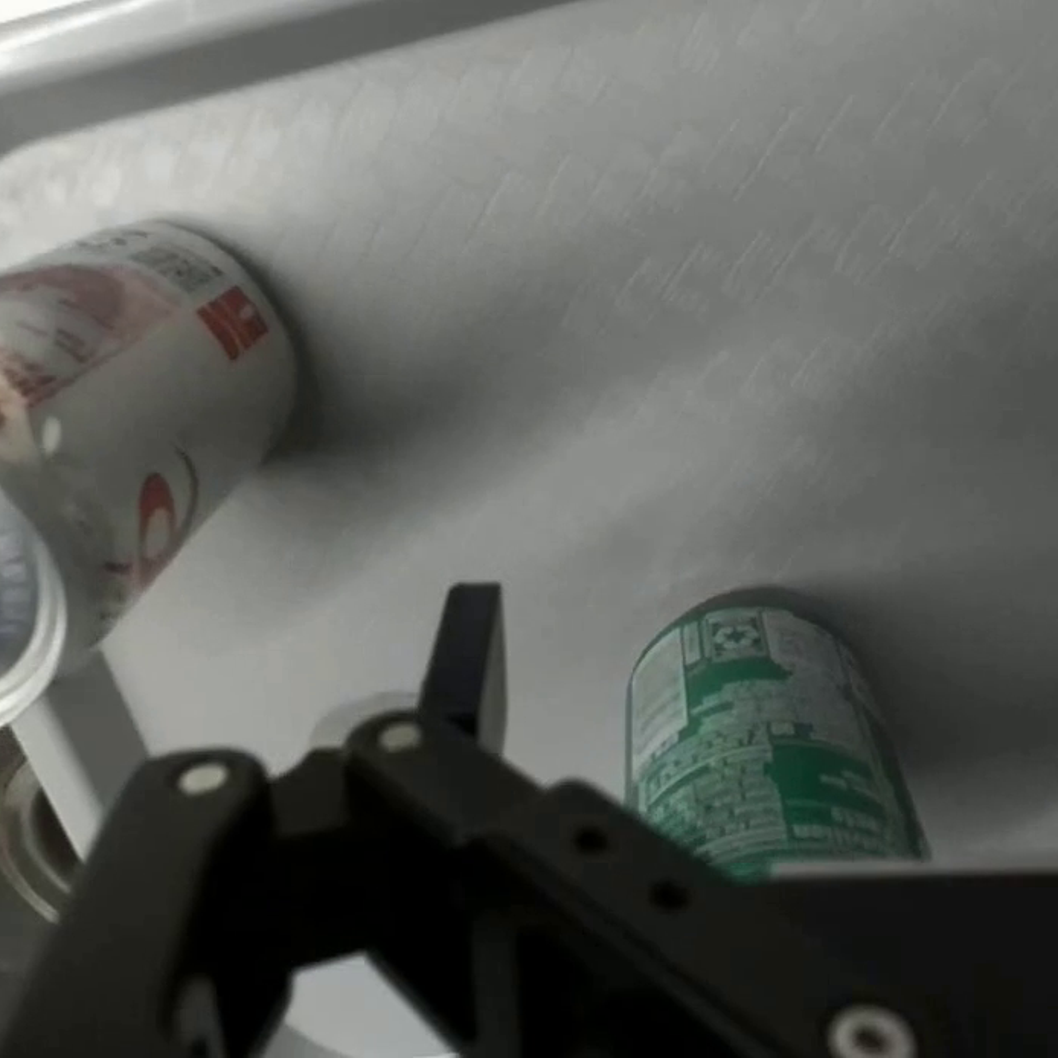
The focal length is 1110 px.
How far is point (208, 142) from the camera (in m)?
0.226
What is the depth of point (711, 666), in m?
0.232
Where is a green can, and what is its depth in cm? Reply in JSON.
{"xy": [763, 773], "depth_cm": 19.6}
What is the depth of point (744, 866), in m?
0.176
